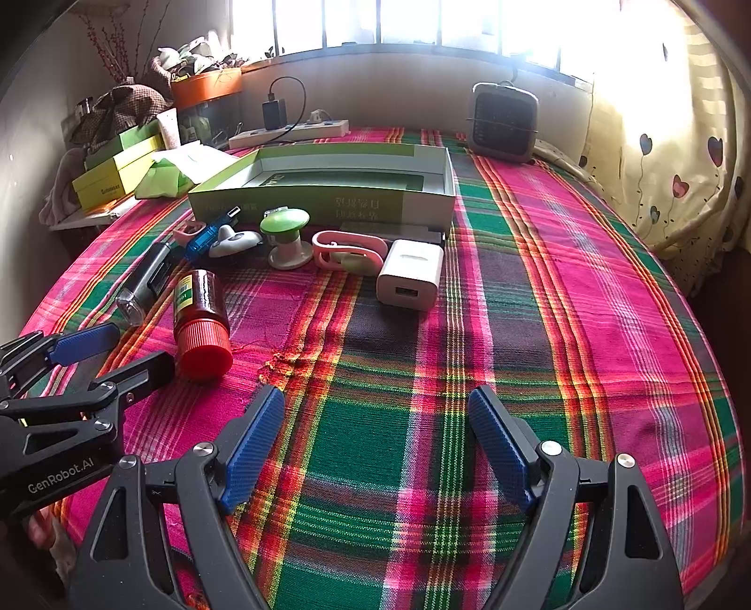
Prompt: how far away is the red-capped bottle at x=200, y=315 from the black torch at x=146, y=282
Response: 8.6 centimeters

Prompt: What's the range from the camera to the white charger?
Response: 15.1 centimeters

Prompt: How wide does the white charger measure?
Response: 3.2 centimeters

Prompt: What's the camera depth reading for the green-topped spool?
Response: 17.8 centimeters

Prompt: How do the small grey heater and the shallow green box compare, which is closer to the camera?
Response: the shallow green box

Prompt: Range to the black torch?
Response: 15.5 centimeters

